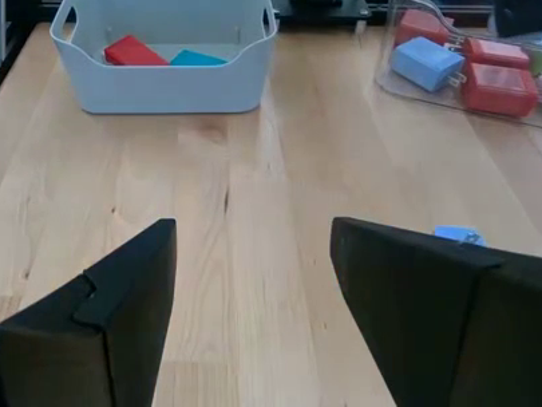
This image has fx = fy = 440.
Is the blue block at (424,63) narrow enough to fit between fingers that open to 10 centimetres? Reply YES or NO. YES
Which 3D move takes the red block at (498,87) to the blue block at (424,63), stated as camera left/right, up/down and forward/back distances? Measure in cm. 5.8 centimetres to the left; 2.9 centimetres up; 2.6 centimetres forward
